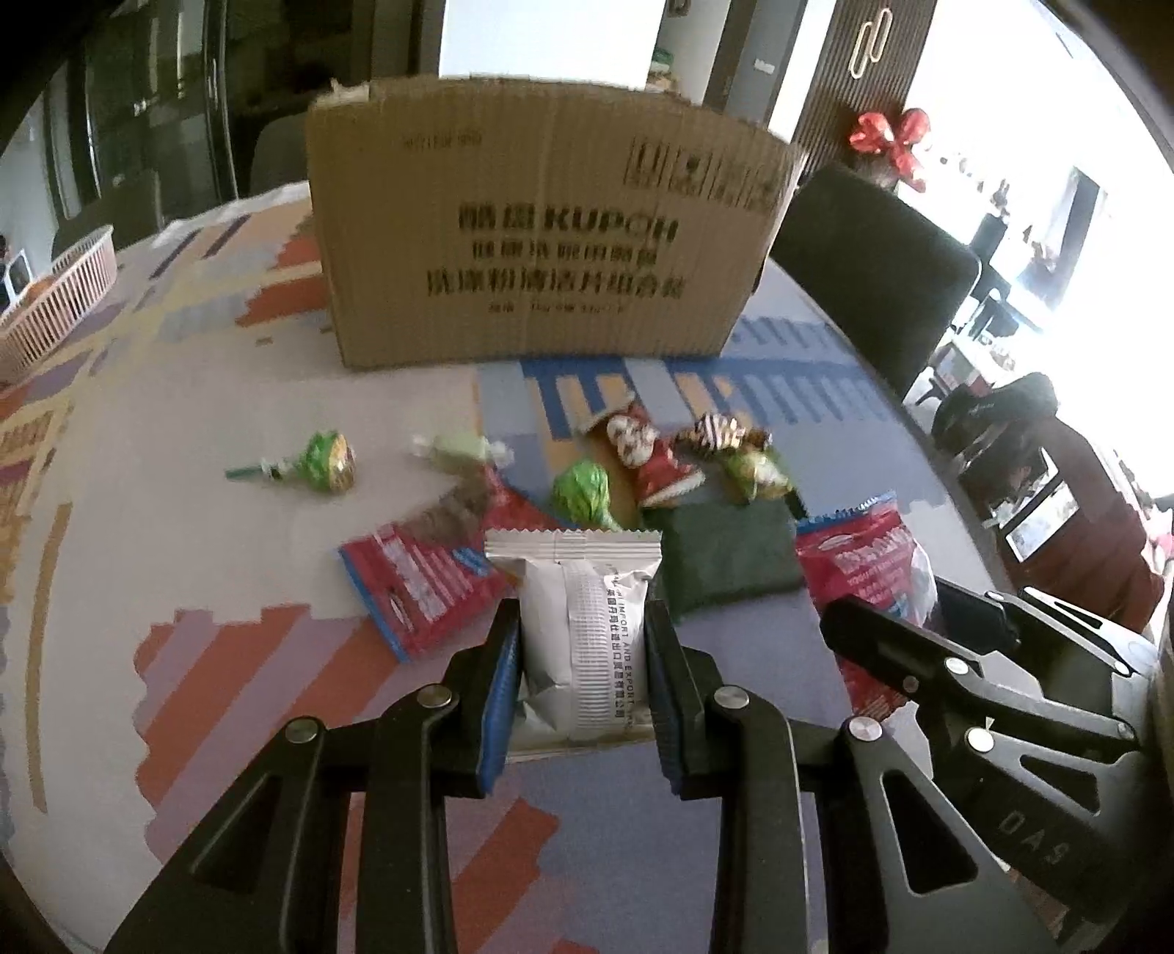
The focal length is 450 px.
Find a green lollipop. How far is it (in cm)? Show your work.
Position in the image: (580, 492)
Endpoints: (557, 506), (609, 492)
Size in the image = sqrt((609 - 557)**2 + (506 - 492)**2) = 54 px
Actual size ~ 2.1 cm
Distance = focal length * actual size / size in the image = 450 * 2.1 / 54 = 17.5 cm
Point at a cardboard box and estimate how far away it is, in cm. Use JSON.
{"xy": [486, 216], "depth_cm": 16.6}
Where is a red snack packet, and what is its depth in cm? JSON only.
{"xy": [662, 478], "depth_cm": 19.3}
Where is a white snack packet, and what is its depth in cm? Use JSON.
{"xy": [580, 581], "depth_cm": 11.1}
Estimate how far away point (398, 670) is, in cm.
14.6
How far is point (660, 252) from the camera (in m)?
0.197
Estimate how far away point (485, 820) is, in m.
0.121
